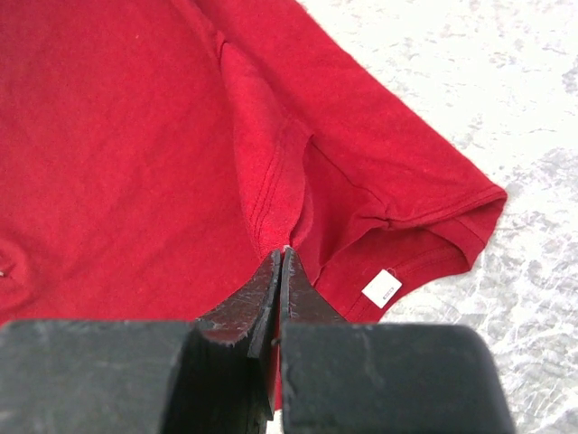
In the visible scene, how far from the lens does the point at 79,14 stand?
1.103 ft

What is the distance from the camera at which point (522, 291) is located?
11.30 inches

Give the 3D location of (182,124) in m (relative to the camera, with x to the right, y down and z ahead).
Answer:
(-0.102, -0.082, 0.320)

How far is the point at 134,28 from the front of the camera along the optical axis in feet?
1.081

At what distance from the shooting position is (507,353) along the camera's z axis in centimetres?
28.6

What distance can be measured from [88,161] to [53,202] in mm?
51

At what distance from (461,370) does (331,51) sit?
1.045ft

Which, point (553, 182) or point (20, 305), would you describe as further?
point (20, 305)

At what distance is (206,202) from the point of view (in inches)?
12.39

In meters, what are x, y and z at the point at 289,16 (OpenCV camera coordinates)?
(-0.006, -0.176, 0.313)

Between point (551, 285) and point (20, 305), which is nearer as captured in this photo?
point (551, 285)

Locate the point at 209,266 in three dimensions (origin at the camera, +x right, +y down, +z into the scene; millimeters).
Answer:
(-76, 45, 312)

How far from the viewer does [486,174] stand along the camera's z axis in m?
0.295

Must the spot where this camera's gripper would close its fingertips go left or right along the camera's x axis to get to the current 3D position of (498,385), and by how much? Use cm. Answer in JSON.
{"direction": "right", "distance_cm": 2.3}

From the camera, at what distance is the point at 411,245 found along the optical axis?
11.53 inches

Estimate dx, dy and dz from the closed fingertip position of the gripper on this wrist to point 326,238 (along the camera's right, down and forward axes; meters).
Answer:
(0.030, 0.000, 0.140)

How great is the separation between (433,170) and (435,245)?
6.2 centimetres

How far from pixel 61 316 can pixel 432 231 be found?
33.5 centimetres

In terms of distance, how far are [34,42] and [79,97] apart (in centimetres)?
7.4

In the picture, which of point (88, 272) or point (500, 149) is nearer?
point (500, 149)

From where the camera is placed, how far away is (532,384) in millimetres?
282

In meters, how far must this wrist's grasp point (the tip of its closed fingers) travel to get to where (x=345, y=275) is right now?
0.157

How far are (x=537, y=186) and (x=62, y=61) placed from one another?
0.442 meters

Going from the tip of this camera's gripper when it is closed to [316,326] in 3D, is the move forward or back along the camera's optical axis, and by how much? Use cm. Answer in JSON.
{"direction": "back", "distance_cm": 11.5}

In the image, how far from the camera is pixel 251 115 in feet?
0.861
